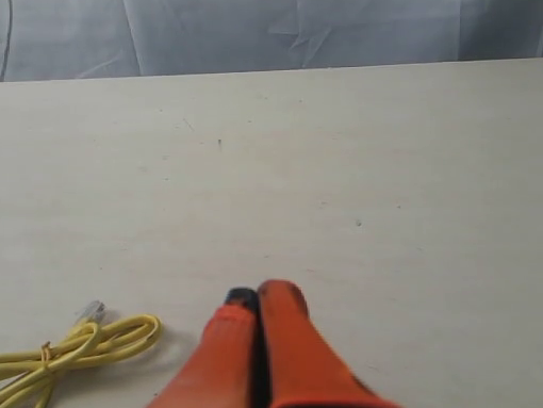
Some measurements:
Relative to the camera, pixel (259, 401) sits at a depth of 4.0 in.
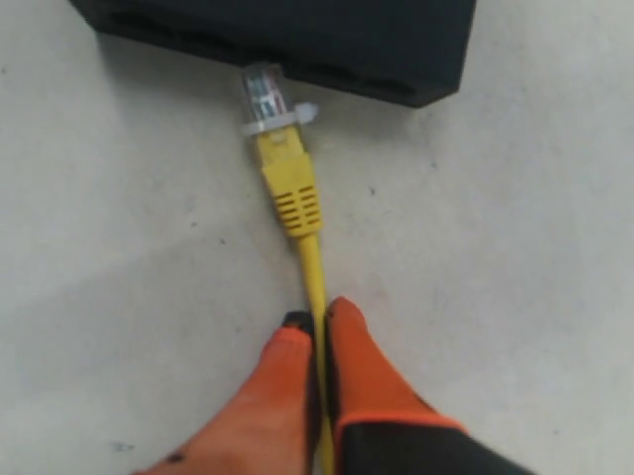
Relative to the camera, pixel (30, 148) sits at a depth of 4.6 in.
